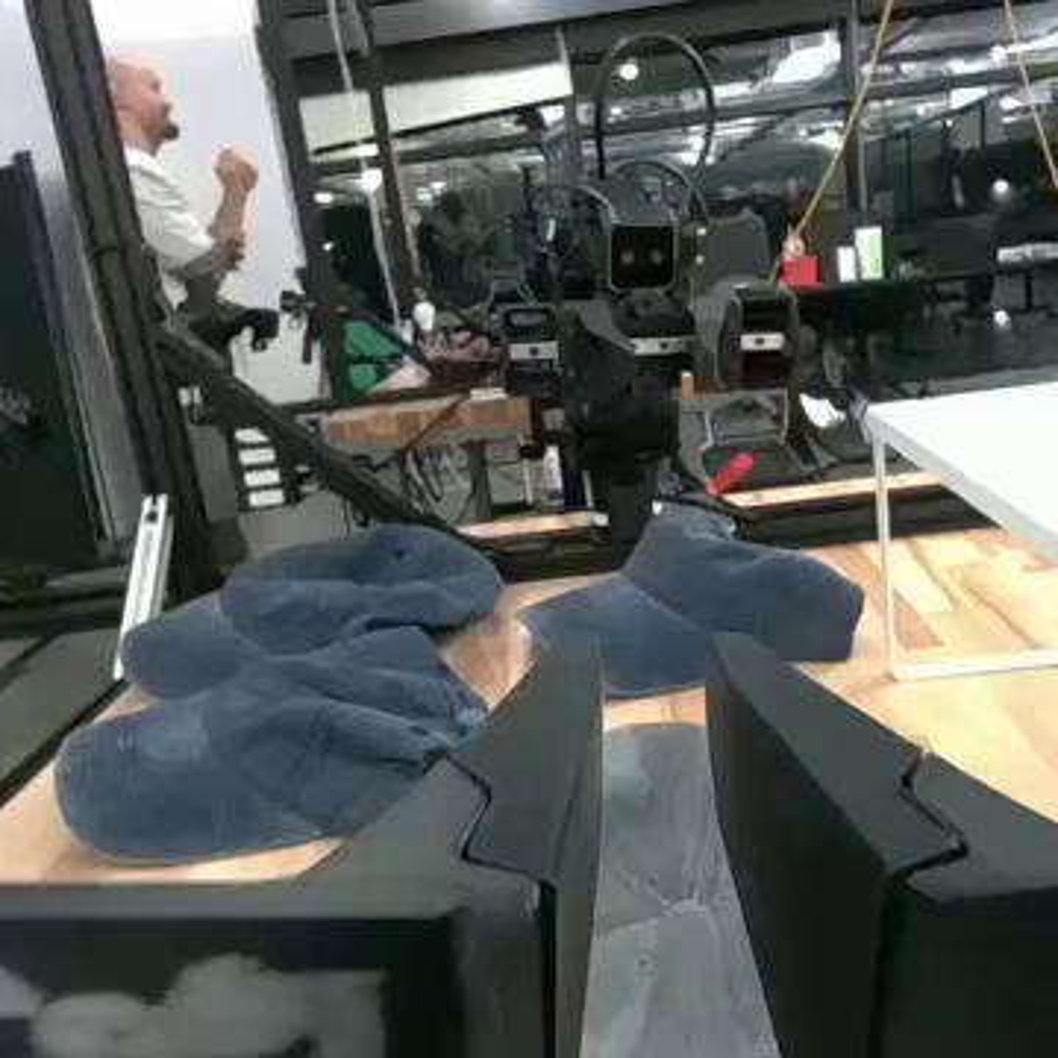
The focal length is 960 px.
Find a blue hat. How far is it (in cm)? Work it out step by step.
Position in the image: (383, 577)
Edge pixels: (124, 651), (485, 559)
Size in pixels = √((485 − 124)² + (651 − 559)²) = 373 px
Real size ≈ 25.5 cm
Distance from the camera = focal length × real size / size in pixels = 960 × 25.5 / 373 = 65.6 cm
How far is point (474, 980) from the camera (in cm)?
4.0
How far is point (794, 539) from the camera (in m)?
0.77
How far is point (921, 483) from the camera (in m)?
0.84
